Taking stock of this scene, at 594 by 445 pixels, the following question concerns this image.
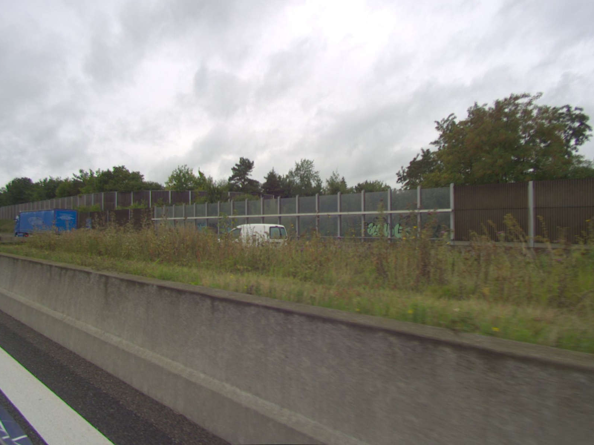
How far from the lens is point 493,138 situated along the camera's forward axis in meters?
26.8

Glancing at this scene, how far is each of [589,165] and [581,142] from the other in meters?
15.5

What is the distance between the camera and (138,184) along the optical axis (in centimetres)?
7460

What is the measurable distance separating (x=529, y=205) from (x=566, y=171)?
10595 millimetres

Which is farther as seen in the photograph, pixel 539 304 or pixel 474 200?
pixel 474 200

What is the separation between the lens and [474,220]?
71.2 ft

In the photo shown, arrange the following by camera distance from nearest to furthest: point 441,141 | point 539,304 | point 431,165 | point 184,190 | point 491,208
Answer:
1. point 539,304
2. point 491,208
3. point 441,141
4. point 431,165
5. point 184,190

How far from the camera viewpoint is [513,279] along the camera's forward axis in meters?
3.55

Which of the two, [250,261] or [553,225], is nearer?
[250,261]

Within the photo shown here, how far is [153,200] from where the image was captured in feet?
243

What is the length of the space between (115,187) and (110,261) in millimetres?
77904

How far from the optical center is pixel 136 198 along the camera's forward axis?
74.4 metres

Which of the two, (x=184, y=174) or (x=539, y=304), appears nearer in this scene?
(x=539, y=304)

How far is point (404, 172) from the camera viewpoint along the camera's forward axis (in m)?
42.8

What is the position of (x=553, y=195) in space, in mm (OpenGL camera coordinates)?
(13084, 1346, -19472)

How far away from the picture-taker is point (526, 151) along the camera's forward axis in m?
26.4

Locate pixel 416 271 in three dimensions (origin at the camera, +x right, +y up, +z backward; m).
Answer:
(1.35, -0.54, -4.26)

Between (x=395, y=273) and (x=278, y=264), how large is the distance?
1.78 m

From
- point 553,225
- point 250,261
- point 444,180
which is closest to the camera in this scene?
point 250,261

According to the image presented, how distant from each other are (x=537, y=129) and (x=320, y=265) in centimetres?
2795

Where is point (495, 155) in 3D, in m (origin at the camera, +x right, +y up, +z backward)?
(13.89, 4.53, -26.55)

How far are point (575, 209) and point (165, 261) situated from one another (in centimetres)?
2021

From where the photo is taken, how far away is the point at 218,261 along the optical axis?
6.24 meters
